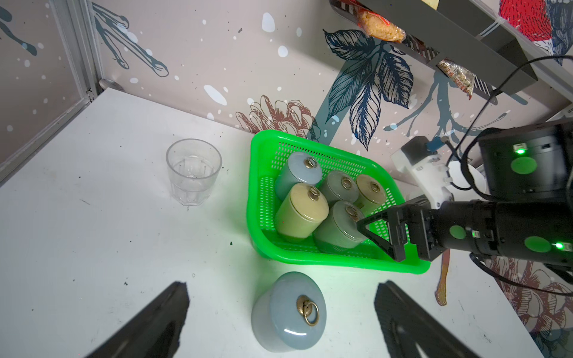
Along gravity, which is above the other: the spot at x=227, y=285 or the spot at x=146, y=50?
It's the spot at x=146, y=50.
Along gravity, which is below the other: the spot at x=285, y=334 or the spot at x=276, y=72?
The spot at x=285, y=334 is lower.
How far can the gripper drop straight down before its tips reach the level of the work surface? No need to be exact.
The drop is 25 centimeters.
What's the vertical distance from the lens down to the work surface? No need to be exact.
It's 34 centimeters up.
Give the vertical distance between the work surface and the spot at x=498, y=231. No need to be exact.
It's 26 centimeters up.
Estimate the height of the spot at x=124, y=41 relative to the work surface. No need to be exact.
Its height is 9 centimeters.
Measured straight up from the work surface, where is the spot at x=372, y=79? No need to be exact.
It's 22 centimeters up.
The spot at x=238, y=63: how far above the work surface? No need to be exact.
Its height is 14 centimeters.
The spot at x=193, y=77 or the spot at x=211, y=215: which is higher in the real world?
The spot at x=193, y=77 is higher.
